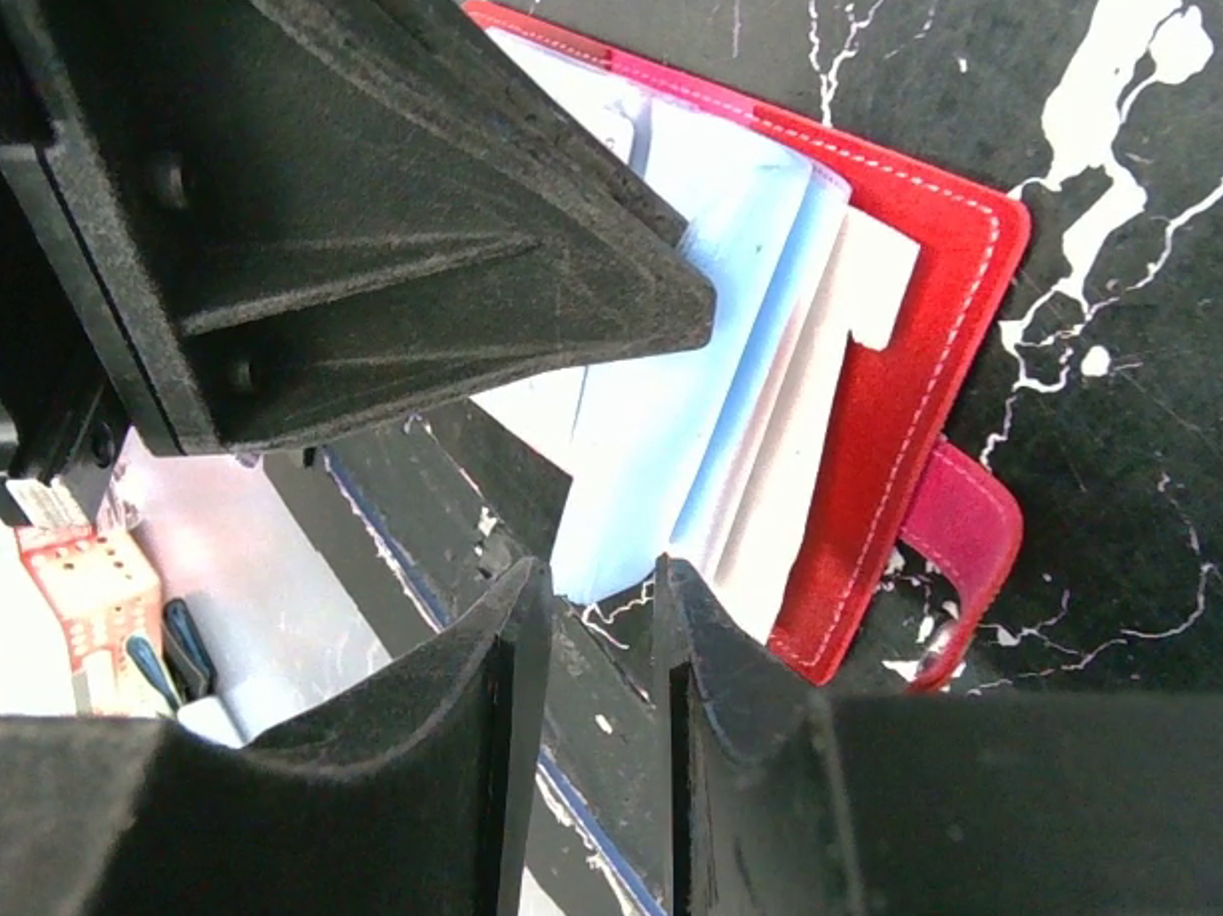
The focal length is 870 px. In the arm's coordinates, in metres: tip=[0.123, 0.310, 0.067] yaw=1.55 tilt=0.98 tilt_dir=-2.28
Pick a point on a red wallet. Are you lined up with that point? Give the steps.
Red wallet: pixel (907, 492)
Spot straight below the gripper: (755, 517)
Gap right in the picture ~ 0.029 m
Gap up in the picture ~ 0.011 m
Picture right, in the arm's axes = (cos(yaw), sin(yaw)) = (cos(1.55), sin(1.55)) = (0.021, 1.000)
Picture up, in the arm's axes = (-sin(yaw), cos(yaw)) = (-1.000, 0.021)
Move = gap right * picture right + gap up * picture up = 0.029 * (0.021, 1.000) + 0.011 * (-1.000, 0.021) = (-0.010, 0.029) m
New position = tip + move = (0.123, 0.310) + (-0.010, 0.029) = (0.113, 0.339) m
Length of the move = sqrt((-0.010)**2 + 0.029**2) = 0.031 m
Lined up (within 0.02 m)? 0.031 >= 0.02, so no
